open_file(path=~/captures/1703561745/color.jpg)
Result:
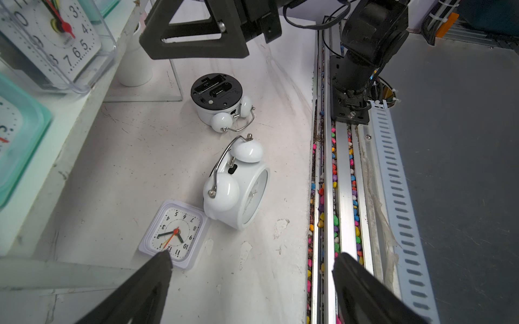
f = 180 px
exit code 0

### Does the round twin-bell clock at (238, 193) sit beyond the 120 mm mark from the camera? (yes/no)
yes

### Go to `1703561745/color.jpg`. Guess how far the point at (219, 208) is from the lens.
171 mm

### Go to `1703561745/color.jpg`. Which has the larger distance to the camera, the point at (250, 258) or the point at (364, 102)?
the point at (364, 102)

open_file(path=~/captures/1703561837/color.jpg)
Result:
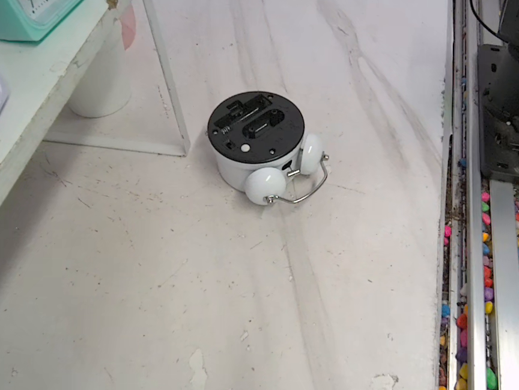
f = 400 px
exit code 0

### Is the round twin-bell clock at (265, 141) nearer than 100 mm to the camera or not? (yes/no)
no

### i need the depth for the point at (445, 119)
431 mm

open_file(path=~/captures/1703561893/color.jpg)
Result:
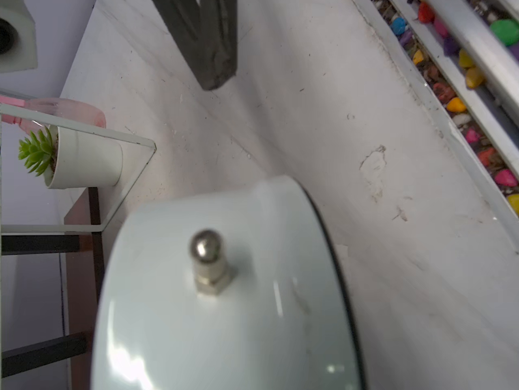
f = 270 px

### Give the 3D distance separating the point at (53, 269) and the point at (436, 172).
723 mm

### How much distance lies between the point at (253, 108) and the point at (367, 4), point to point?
104 mm

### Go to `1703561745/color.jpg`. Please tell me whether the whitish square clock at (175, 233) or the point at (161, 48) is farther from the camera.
the whitish square clock at (175, 233)

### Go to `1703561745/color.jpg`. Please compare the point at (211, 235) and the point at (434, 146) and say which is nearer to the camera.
the point at (211, 235)

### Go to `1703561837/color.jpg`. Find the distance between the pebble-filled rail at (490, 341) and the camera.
292 mm

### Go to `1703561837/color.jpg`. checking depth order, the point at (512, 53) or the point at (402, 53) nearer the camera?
the point at (512, 53)

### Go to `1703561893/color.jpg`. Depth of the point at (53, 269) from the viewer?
581 mm

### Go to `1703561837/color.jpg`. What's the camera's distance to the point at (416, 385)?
271 mm

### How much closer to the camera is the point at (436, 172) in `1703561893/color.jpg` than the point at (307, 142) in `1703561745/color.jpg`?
176 mm

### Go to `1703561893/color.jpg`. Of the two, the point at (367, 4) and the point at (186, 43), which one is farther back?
the point at (367, 4)

